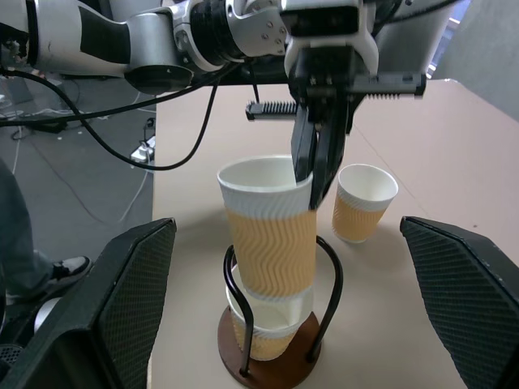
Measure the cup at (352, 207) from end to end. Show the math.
True size ≈ 10.0 cm
Edges: (337, 234), (377, 167)
Size in pixels = √((377 − 337)² + (234 − 167)²) = 78 px
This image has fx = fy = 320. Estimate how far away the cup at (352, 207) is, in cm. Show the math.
Distance = focal length × true size ÷ size in pixels = 320 × 10.0 ÷ 78 = 41.0 cm
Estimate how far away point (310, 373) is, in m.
0.30
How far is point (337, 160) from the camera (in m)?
0.20
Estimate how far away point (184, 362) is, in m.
0.30
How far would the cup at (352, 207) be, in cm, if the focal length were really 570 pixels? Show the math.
Distance = focal length × true size ÷ size in pixels = 570 × 10.0 ÷ 78 = 73.1 cm
